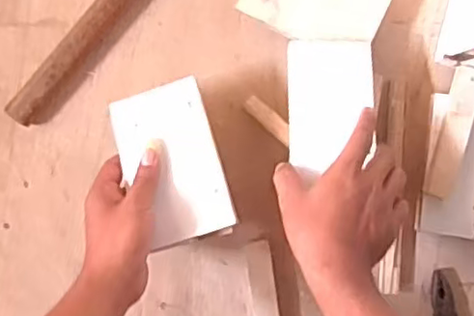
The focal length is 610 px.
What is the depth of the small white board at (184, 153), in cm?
58.5
